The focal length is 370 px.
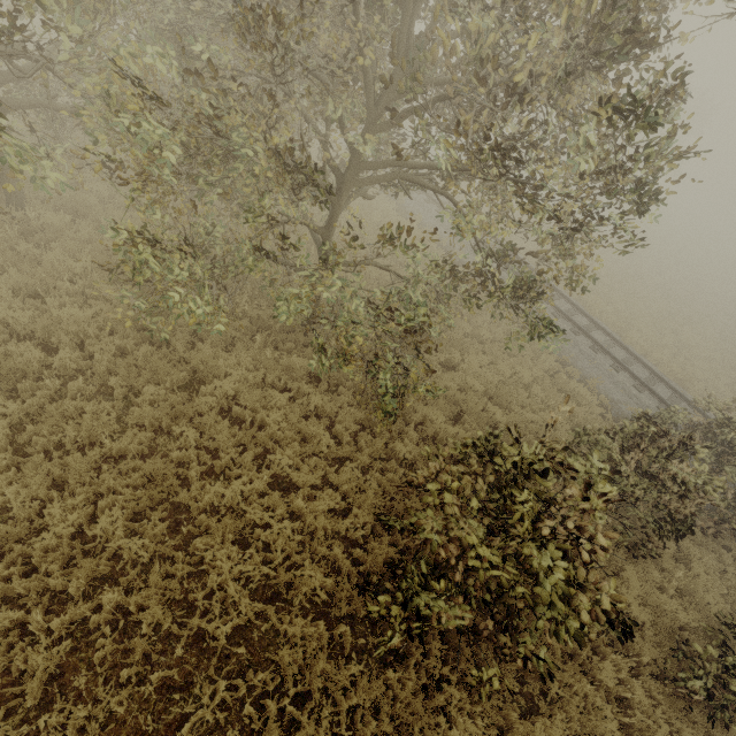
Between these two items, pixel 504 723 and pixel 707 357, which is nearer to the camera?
pixel 504 723

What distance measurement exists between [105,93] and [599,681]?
12.4m

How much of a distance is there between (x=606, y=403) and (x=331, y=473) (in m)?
10.1

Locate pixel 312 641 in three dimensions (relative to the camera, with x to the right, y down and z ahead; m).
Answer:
(-0.82, 4.01, 5.40)

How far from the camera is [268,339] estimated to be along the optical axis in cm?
884

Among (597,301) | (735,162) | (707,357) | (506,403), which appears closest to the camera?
(506,403)

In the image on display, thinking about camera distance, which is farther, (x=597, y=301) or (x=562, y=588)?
(x=597, y=301)

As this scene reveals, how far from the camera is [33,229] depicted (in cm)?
909

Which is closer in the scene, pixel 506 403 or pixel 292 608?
pixel 292 608

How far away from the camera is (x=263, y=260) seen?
609 cm

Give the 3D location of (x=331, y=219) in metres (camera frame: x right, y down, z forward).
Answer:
(-0.77, -3.16, 7.80)

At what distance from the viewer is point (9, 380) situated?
6633 mm

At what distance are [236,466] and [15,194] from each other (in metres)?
8.61

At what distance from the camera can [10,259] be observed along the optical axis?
789 cm

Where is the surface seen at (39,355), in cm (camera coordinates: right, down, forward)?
(-585, -22, 656)

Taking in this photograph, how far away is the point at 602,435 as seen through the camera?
8148 millimetres

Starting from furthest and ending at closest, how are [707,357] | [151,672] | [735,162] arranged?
[735,162] → [707,357] → [151,672]

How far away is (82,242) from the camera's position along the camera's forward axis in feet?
30.5

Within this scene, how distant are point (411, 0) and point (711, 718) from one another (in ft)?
41.1

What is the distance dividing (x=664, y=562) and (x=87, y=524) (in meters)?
11.7

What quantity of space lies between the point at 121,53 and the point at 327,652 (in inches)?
349

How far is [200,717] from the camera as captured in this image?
4574 mm

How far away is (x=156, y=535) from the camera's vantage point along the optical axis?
18.8 ft
